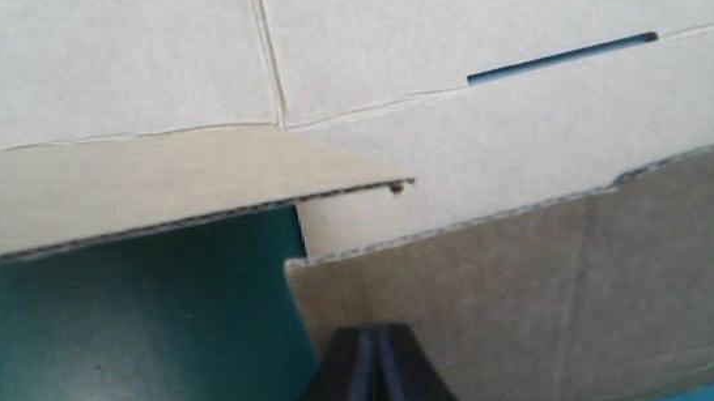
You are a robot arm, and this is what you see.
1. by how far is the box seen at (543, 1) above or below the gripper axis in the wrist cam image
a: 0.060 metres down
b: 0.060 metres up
b
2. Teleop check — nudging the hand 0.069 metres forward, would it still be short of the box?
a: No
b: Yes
b
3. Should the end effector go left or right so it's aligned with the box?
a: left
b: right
b
